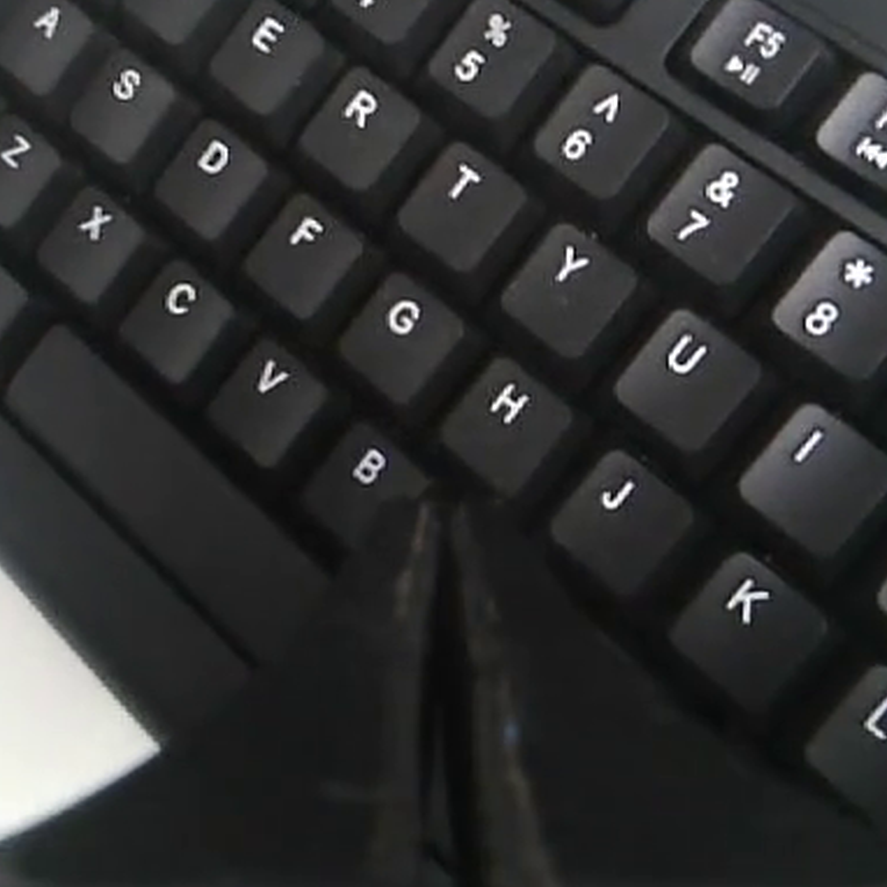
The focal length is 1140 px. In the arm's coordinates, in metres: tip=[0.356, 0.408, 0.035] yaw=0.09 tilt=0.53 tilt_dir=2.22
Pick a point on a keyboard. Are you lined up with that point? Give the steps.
Keyboard: at (240, 182)
Spot straight below the gripper: (501, 603)
Error right in the image ≈ -0.040 m
Error up in the image ≈ 0.058 m
Image right, in the arm's axes = (cos(yaw), sin(yaw)) = (cos(0.09), sin(0.09)) = (0.996, 0.090)
Image up, in the arm's axes = (-sin(yaw), cos(yaw)) = (-0.090, 0.996)
Move = error right * image right + error up * image up = -0.040 * (0.996, 0.090) + 0.058 * (-0.090, 0.996) = (-0.045, 0.054) m
New position = tip + move = (0.356, 0.408) + (-0.045, 0.054) = (0.311, 0.462) m
Length of the move = sqrt((-0.045)^2 + 0.054^2) = 0.070 m
Lined up (within 0.02 m)? 0.070 >= 0.02, so no
